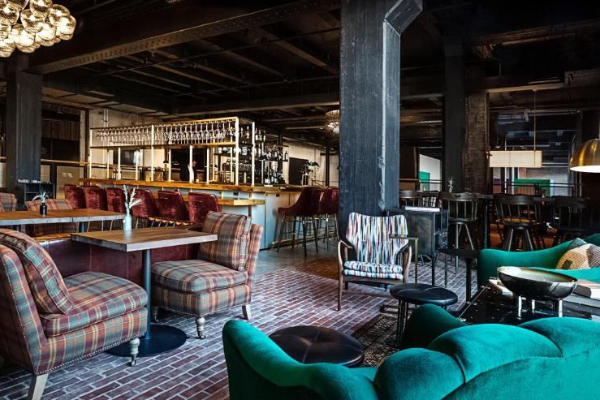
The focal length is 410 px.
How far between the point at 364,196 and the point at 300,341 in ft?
11.3

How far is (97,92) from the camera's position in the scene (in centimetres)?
1114

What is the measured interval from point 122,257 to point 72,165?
10803 mm

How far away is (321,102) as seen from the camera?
1118cm

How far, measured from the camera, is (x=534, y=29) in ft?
23.7

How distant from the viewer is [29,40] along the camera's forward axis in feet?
17.1

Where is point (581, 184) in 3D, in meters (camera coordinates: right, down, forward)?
(7.89, -0.42, 12.27)

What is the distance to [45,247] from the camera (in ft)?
10.4

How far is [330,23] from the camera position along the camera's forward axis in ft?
24.5

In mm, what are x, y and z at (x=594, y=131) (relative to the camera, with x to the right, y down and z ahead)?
(8781, -2053, 13113)

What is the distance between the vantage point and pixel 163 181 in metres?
9.42

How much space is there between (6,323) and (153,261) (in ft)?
5.28

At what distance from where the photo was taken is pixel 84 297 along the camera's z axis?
8.67ft

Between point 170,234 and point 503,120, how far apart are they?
47.3ft

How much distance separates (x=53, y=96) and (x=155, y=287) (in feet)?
37.2

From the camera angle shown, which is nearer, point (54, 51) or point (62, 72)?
point (54, 51)

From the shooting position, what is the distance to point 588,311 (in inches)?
85.6

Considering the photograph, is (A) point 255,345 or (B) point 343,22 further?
(B) point 343,22

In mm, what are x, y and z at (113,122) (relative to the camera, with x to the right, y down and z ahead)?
(-6870, -2825, 14693)

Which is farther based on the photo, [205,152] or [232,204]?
[205,152]

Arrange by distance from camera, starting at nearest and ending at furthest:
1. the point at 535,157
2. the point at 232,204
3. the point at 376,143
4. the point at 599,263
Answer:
the point at 599,263
the point at 376,143
the point at 232,204
the point at 535,157

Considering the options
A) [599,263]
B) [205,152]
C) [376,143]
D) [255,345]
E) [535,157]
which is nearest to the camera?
[255,345]

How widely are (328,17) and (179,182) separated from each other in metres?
4.59
